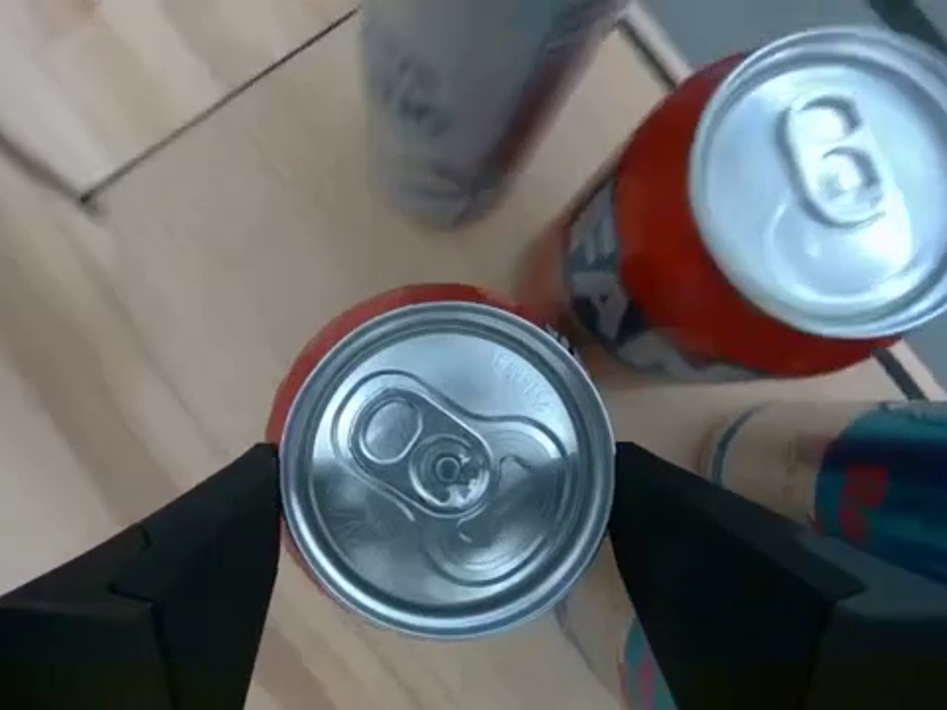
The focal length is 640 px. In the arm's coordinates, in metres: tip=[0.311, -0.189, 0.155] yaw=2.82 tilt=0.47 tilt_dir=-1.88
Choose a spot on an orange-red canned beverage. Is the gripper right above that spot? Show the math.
Orange-red canned beverage: at (788, 227)
Where the gripper would land: (454, 466)
Gap right in the image ≈ 0.053 m
Gap up in the image ≈ 0.039 m
Image right, in the arm's axes = (cos(yaw), sin(yaw)) = (cos(2.82), sin(2.82)) = (-0.949, 0.316)
Image up, in the arm's axes = (-sin(yaw), cos(yaw)) = (-0.316, -0.949)
Move = gap right · image right + gap up · image up = 0.053 · (-0.949, 0.316) + 0.039 · (-0.316, -0.949) = (-0.063, -0.020) m
Goal = tip + move = (0.311, -0.189) + (-0.063, -0.020) = (0.248, -0.209) m
Distance to move = √((-0.063)² + (-0.020)²) = 0.066 m
Lined up (within 0.02 m)? 0.066 ≥ 0.02, so no
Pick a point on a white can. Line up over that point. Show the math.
White can: at (472, 62)
Where the gripper would land: (454, 466)
Gap right in the image ≈ 0.004 m
Gap up in the image ≈ 0.075 m
Image right, in the arm's axes = (cos(yaw), sin(yaw)) = (cos(2.82), sin(2.82)) = (-0.949, 0.316)
Image up, in the arm's axes = (-sin(yaw), cos(yaw)) = (-0.316, -0.949)
Move = gap right · image right + gap up · image up = 0.004 · (-0.949, 0.316) + 0.075 · (-0.316, -0.949) = (-0.027, -0.070) m
Goal = tip + move = (0.311, -0.189) + (-0.027, -0.070) = (0.284, -0.259) m
Distance to move = √((-0.027)² + (-0.070)²) = 0.075 m
Already lined up (within 0.02 m)? 0.075 ≥ 0.02, so no
